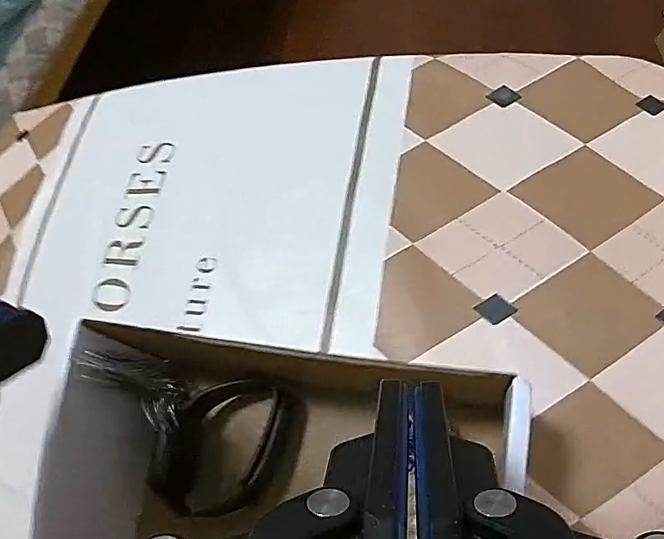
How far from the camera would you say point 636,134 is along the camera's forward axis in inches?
9.38

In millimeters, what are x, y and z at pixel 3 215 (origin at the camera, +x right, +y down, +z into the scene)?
(-264, -41, 364)

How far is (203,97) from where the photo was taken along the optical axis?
338 millimetres

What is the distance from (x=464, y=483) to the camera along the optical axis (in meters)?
0.087

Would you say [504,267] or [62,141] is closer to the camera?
[504,267]

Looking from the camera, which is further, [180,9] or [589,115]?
[180,9]

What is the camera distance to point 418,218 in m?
0.257

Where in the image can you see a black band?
[228, 446]

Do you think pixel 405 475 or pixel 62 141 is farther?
pixel 62 141

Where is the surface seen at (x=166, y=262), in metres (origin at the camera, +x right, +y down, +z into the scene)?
(-0.095, -0.004, 0.294)

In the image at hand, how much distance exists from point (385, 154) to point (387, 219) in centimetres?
3.9

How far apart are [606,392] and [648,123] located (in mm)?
146

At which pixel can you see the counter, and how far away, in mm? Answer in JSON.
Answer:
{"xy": [550, 209], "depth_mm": 238}

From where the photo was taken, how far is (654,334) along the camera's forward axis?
0.202 metres

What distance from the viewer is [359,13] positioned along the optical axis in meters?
0.968

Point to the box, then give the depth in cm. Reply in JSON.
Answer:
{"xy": [275, 354], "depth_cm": 18.1}

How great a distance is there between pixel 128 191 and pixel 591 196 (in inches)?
10.77

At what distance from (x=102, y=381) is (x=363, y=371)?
0.120 meters

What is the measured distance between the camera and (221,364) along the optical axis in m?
0.222

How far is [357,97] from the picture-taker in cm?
29.8
